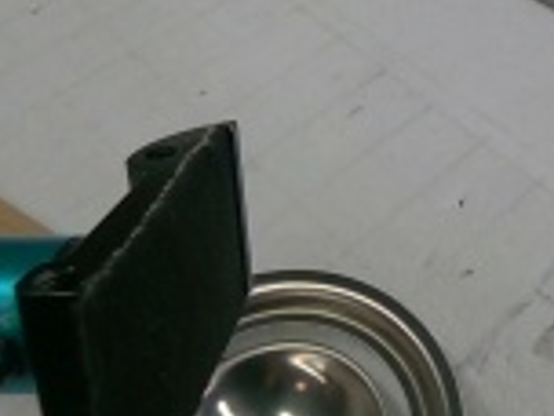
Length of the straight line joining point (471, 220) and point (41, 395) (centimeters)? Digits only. 13.8
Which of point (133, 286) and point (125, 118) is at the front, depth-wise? point (133, 286)
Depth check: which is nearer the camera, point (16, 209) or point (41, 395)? point (41, 395)
